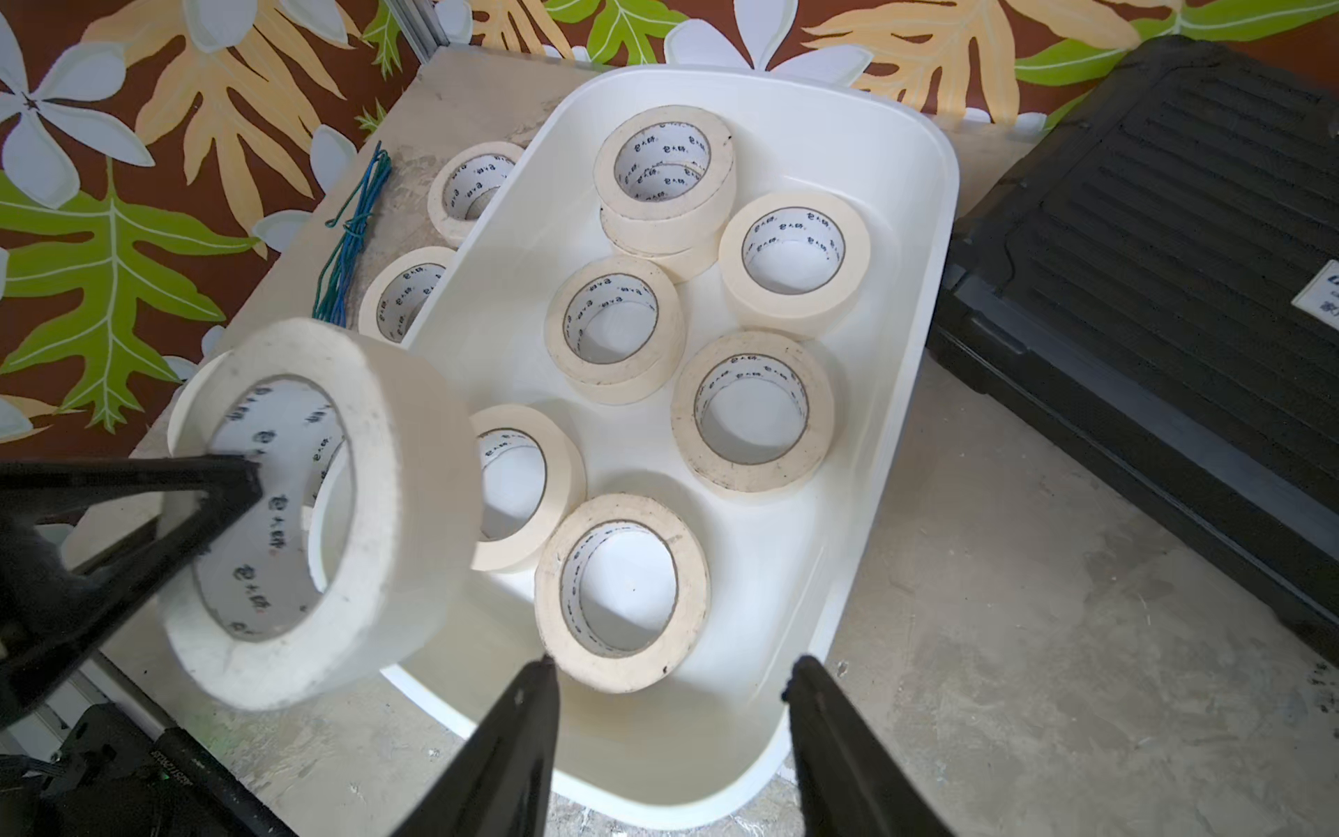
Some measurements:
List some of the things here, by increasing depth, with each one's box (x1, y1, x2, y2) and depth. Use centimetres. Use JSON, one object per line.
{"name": "white plastic tray", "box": [384, 67, 958, 828], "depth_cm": 26.9}
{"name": "teal wire bundle", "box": [312, 142, 392, 326], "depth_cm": 48.5}

